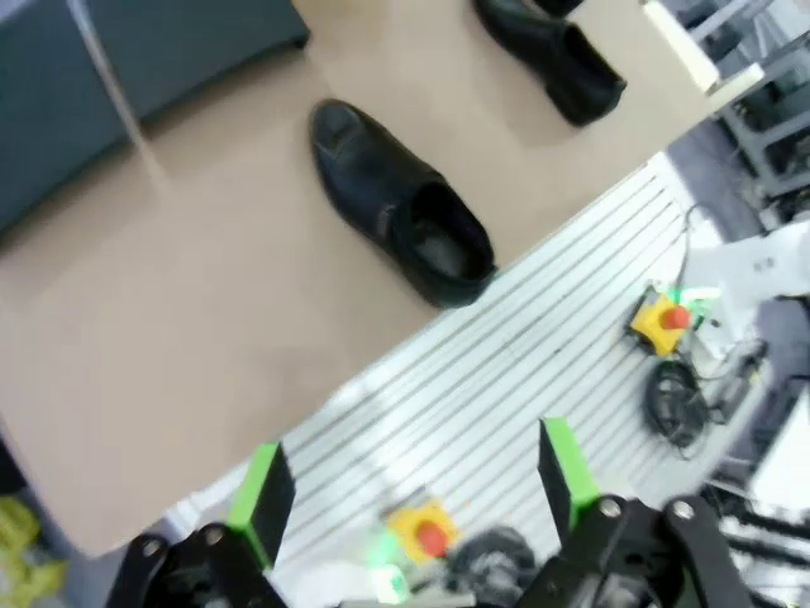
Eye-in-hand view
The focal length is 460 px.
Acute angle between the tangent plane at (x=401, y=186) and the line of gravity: 49°
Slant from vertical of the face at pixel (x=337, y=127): 75°
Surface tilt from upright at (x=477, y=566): 76°
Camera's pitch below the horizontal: 74°
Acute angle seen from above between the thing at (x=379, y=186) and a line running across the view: 53°
